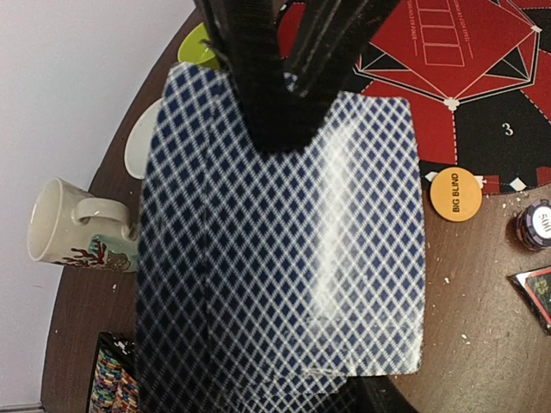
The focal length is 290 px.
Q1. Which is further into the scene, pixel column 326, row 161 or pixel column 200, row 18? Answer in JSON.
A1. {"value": "pixel column 200, row 18"}

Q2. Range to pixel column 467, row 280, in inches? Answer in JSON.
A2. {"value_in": 8.0}

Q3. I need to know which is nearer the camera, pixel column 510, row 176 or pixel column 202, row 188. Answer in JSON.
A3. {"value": "pixel column 202, row 188"}

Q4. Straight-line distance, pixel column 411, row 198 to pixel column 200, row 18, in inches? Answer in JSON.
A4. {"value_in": 23.7}

